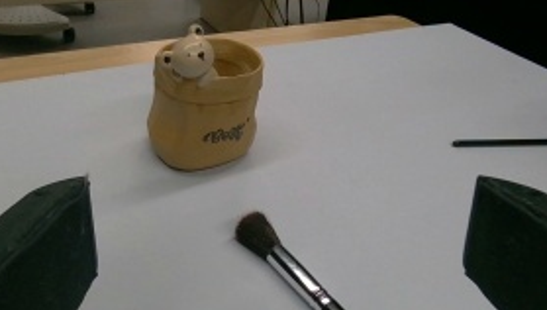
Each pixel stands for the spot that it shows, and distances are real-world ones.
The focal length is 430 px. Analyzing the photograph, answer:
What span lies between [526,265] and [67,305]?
8.6 centimetres

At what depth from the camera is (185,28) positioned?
210.3 centimetres

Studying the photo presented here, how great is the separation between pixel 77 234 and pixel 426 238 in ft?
0.889

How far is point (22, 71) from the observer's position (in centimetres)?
43.1

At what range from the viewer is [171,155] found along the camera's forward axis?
307 millimetres

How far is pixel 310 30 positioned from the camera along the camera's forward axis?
2.156 feet

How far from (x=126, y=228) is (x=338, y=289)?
137 millimetres

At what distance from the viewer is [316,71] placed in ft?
1.628

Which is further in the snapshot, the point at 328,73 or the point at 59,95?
the point at 328,73

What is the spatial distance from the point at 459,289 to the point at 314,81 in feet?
0.891

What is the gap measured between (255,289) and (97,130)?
193mm

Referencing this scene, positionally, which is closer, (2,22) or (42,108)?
(42,108)

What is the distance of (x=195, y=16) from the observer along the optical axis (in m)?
2.250

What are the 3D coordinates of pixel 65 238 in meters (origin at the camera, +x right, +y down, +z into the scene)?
(-0.039, 0.016, 0.077)

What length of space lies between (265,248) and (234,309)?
0.043 meters

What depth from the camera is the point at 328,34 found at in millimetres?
658

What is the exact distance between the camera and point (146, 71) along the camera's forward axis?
433 millimetres

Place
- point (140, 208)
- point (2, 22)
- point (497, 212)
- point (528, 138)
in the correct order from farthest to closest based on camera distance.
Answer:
point (2, 22), point (528, 138), point (140, 208), point (497, 212)

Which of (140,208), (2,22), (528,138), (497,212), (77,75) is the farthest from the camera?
(2,22)

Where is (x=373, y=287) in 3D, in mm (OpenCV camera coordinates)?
(60, 81, 263)

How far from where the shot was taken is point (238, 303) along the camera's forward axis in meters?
0.236

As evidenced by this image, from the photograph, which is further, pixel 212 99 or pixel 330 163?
pixel 330 163

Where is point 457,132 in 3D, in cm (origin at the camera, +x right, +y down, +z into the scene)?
(18.0, -2.2, 43.6)
